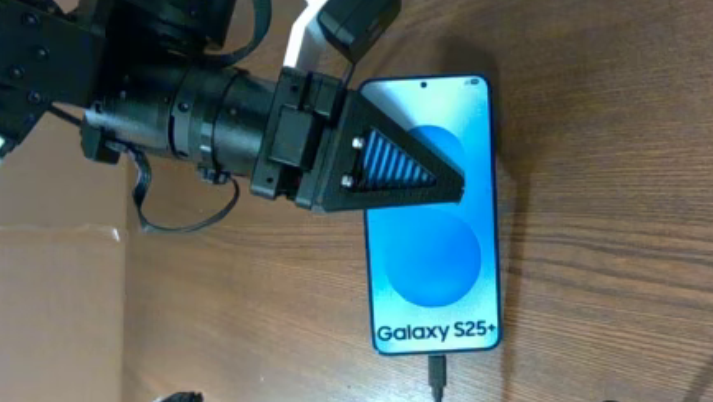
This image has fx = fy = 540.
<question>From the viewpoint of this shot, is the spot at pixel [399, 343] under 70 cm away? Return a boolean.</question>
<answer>true</answer>
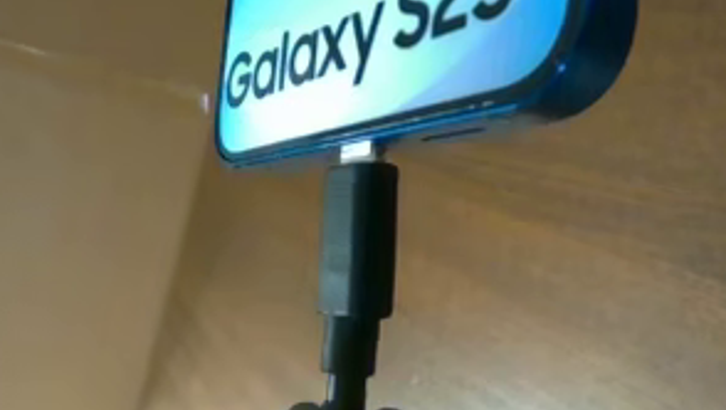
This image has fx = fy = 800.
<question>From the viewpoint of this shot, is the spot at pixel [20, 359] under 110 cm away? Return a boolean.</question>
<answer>true</answer>
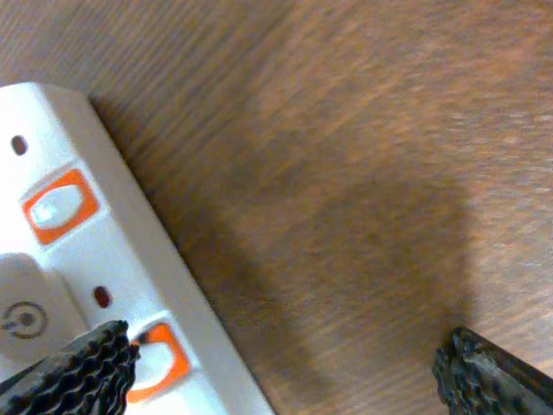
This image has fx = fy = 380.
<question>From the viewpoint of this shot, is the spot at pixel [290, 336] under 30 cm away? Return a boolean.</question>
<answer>true</answer>
